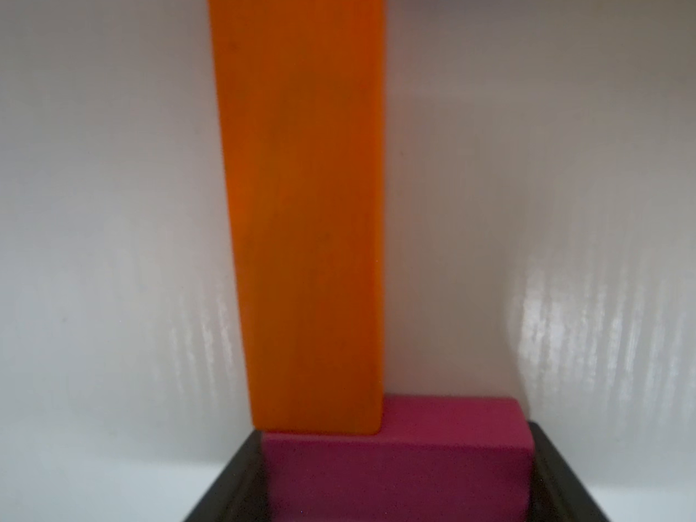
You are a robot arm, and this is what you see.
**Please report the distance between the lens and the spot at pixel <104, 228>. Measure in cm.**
9 centimetres

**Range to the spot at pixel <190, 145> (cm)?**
9 centimetres

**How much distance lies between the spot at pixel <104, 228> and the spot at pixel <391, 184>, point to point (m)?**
0.07 metres

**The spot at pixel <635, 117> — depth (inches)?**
3 inches

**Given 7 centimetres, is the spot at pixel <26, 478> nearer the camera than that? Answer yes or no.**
no

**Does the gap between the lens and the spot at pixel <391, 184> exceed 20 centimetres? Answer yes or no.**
no

